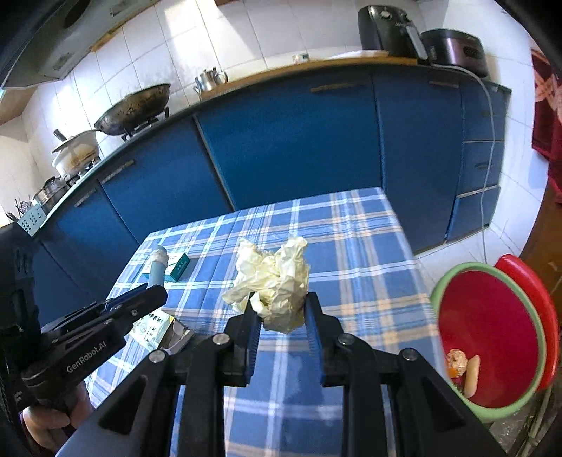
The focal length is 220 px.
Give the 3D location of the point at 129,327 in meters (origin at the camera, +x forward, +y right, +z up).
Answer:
(0.119, -0.111, -0.061)

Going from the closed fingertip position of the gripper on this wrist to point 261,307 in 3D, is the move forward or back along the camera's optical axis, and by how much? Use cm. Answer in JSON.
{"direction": "back", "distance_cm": 2.4}

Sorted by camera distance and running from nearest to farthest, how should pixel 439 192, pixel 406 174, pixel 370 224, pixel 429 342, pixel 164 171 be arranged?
pixel 429 342, pixel 370 224, pixel 164 171, pixel 406 174, pixel 439 192

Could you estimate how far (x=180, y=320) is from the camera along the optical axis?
25.6 centimetres

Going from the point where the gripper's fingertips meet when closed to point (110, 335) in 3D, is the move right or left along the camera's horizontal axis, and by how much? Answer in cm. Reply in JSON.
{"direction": "left", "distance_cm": 10.3}

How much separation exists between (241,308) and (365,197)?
0.300 metres

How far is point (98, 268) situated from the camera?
0.685 metres

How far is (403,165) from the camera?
573mm

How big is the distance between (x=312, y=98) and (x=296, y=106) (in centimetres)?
4.5

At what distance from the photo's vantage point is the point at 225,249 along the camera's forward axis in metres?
0.345

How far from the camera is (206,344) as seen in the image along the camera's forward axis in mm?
75

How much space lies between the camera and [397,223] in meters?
0.277

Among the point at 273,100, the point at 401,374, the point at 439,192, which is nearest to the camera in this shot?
the point at 401,374

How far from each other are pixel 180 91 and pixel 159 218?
65.8 centimetres

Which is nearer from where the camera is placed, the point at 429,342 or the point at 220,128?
the point at 429,342

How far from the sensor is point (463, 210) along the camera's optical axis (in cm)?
70.4

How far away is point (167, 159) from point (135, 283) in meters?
0.340

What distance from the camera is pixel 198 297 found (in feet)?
0.918

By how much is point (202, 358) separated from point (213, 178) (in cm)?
55.4

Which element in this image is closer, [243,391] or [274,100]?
[243,391]

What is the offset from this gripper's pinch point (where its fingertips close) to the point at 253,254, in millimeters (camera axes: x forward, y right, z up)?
(2, -18, 30)

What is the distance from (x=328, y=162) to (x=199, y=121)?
1.180ft

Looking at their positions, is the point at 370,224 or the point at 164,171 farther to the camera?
the point at 164,171

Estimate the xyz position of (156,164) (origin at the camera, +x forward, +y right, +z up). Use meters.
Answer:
(0.495, -0.347, 0.219)

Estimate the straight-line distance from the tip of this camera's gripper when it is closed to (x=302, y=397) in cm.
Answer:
10.4

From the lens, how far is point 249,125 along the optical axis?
47.0 centimetres

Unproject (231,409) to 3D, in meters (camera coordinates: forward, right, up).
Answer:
(0.157, -0.048, -0.158)
